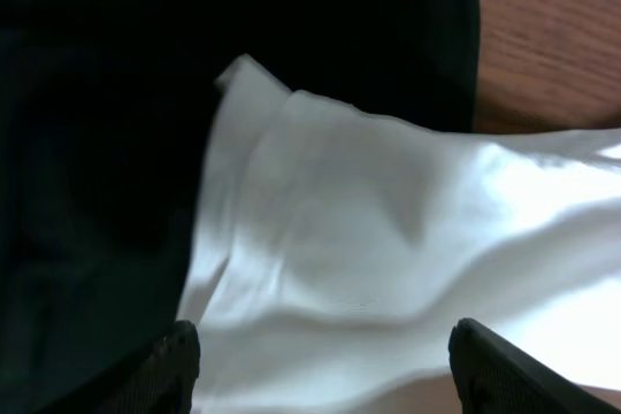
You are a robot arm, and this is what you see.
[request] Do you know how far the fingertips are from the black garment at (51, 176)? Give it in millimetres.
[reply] 114 mm
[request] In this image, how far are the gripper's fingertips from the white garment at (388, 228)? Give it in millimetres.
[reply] 85 mm
